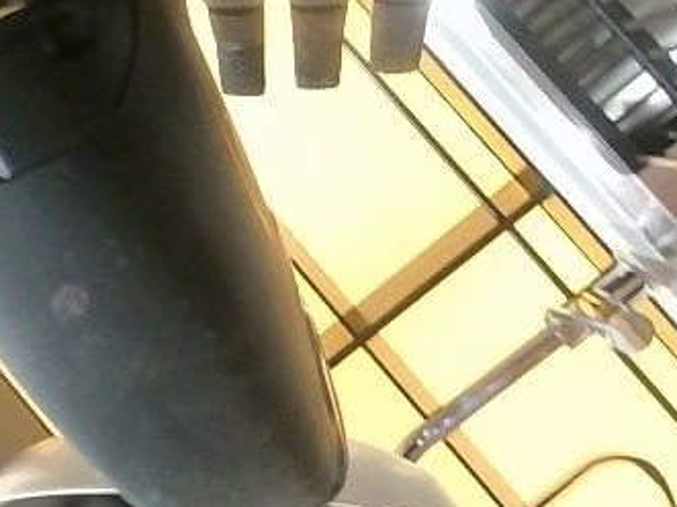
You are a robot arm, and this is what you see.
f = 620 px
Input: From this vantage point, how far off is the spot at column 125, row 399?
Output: 6.7 centimetres
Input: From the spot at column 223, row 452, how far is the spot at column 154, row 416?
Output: 1.2 centimetres
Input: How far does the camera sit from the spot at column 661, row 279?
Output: 61.6 centimetres
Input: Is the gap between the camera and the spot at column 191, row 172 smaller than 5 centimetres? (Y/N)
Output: N
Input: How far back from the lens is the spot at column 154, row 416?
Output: 7.0 centimetres
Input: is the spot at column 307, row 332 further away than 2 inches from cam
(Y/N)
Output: Y
